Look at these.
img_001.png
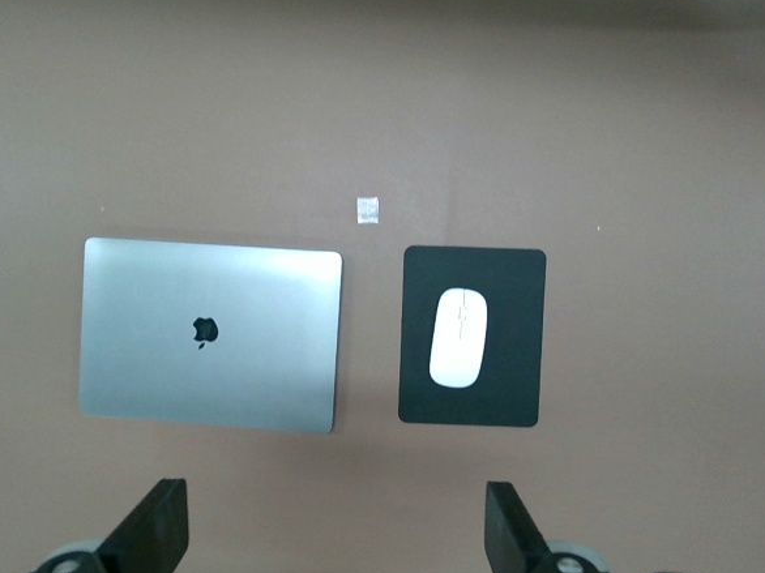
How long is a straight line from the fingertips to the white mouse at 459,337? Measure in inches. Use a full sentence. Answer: Distance from the claw tips to the white mouse at 459,337 is estimated at 17 inches.
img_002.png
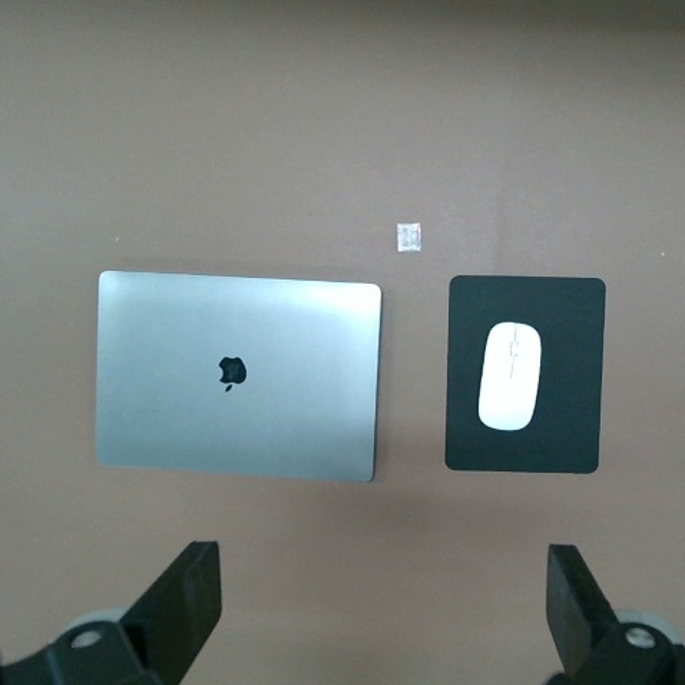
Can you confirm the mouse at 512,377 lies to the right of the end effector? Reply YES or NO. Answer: YES
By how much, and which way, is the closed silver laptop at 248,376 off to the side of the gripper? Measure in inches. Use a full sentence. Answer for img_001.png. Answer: To be in line with the closed silver laptop at 248,376, the fingertips should slide 5 inches to the left.
